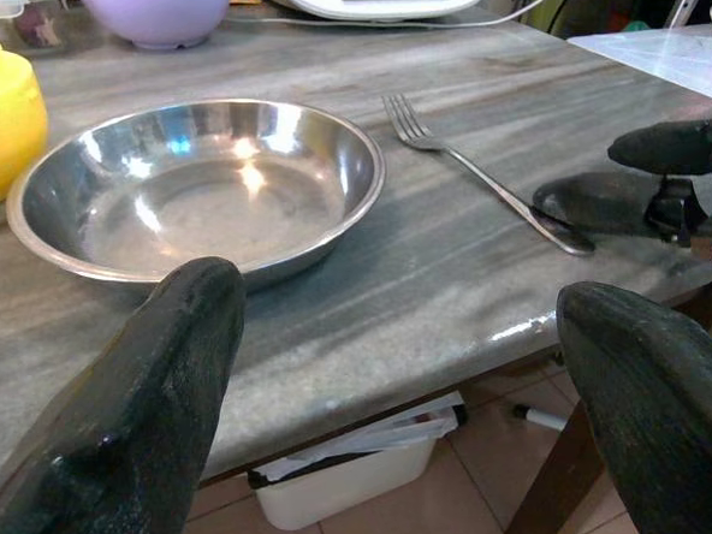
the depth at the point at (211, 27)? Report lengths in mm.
about 461 millimeters
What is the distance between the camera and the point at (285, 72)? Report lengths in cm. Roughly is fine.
about 42 centimeters
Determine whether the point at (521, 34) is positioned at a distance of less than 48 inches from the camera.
yes
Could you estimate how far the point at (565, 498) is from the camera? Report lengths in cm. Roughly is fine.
about 61 centimeters
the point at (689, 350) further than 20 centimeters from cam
no
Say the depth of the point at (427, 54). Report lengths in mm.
about 473 millimeters
